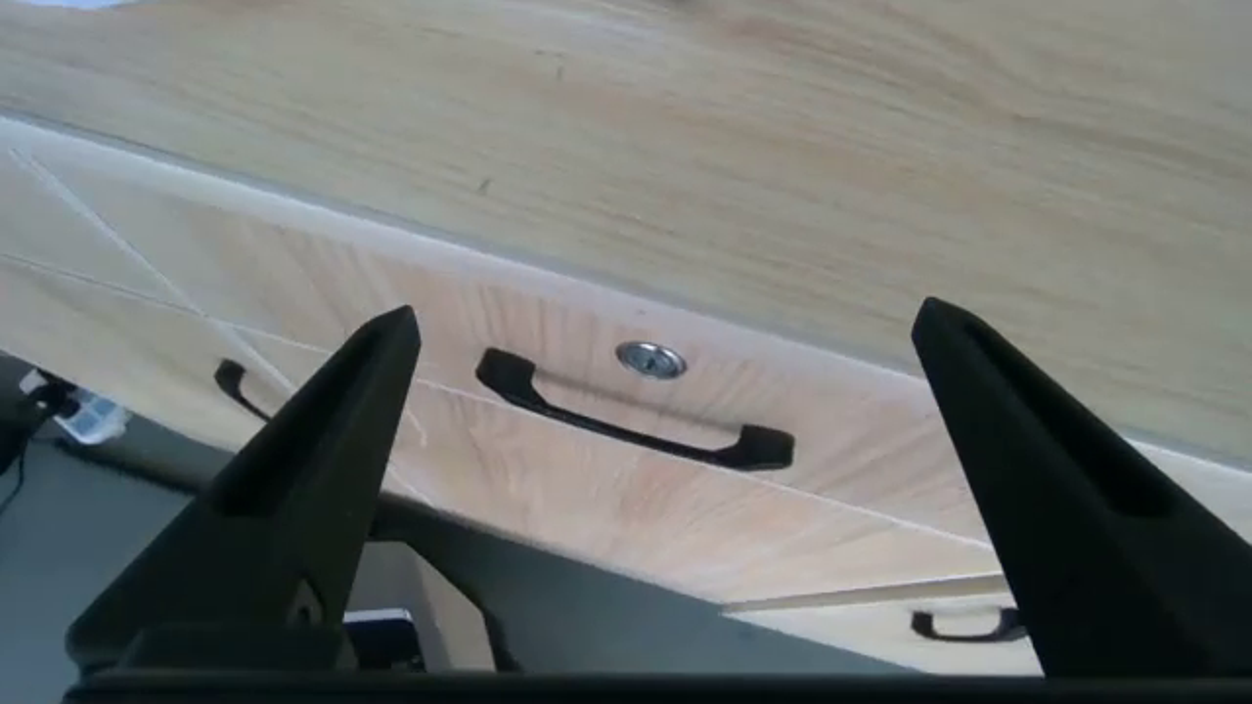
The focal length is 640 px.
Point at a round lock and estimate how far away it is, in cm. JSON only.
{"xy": [650, 360], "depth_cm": 23.3}
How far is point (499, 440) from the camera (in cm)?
41.6
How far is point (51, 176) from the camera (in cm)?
21.6
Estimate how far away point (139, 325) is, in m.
0.390
